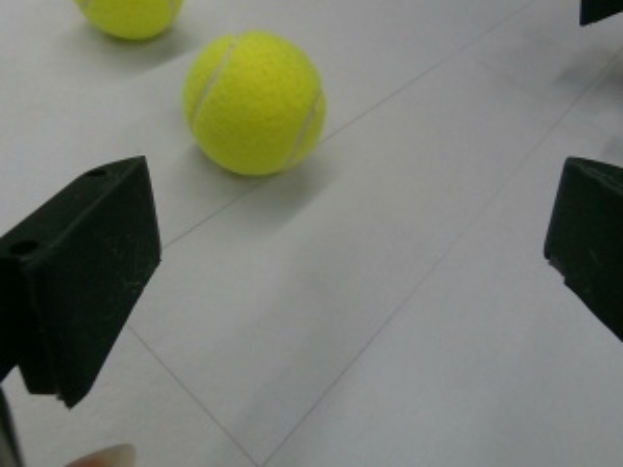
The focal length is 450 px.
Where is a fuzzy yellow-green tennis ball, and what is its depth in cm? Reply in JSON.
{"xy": [254, 102], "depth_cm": 18.6}
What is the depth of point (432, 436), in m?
0.167
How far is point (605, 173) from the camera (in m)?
0.085
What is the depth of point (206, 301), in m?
0.185
